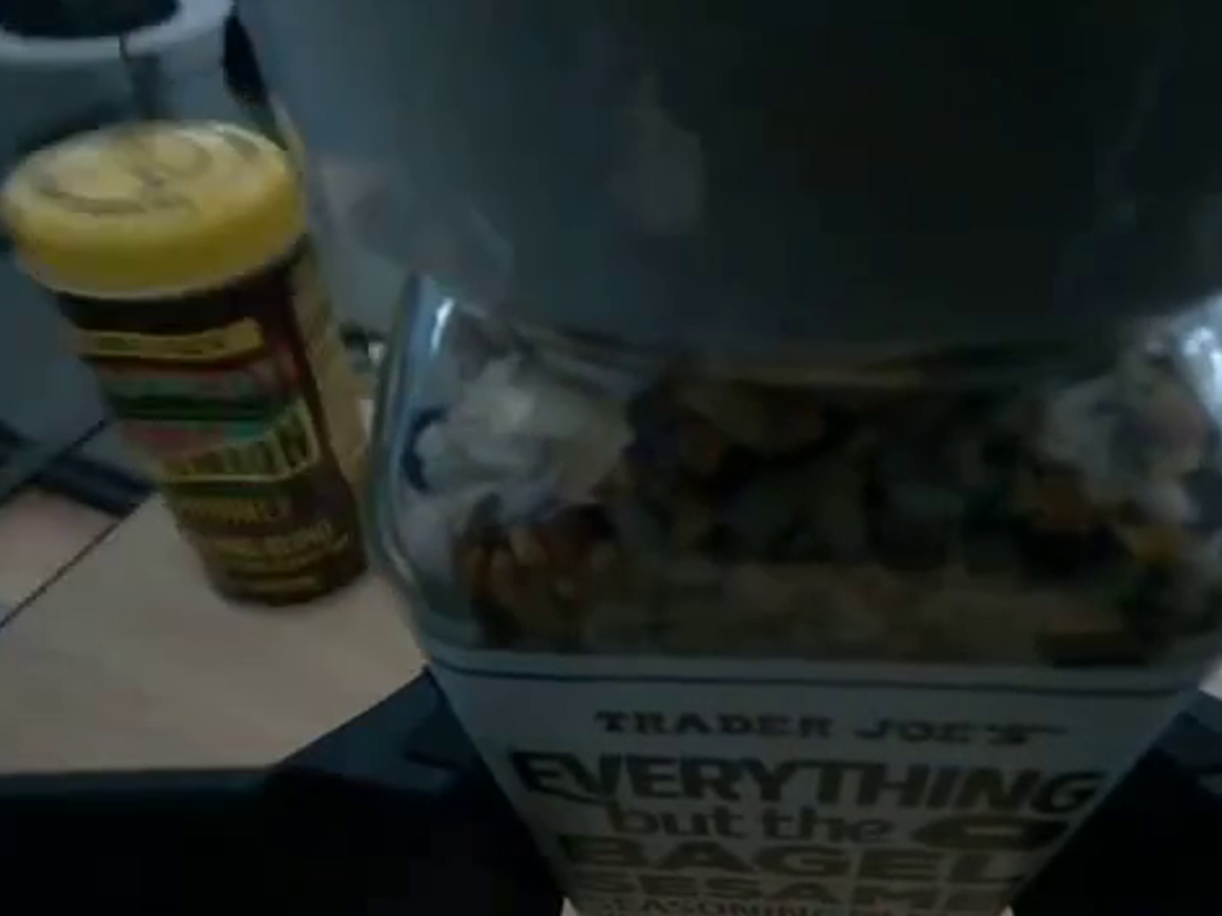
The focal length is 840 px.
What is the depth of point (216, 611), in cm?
20.8
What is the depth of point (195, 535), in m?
0.188
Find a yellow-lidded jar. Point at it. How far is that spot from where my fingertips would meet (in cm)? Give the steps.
Where the fingertips would meet: pixel (764, 599), depth ≈ 10.9 cm
Yellow-lidded jar: pixel (151, 214), depth ≈ 13.8 cm
Ahead = object depth − fingertip depth = 13.8 − 10.9 = 2.9 cm
Right of the fingertips ≈ -9.8 cm
Down from the fingertips ≈ -5.9 cm
Total distance = √(ahead² + right² + down²) = √(2.9² + (-9.8)² + (-5.9)²) = 11.8 cm
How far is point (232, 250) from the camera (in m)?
0.143
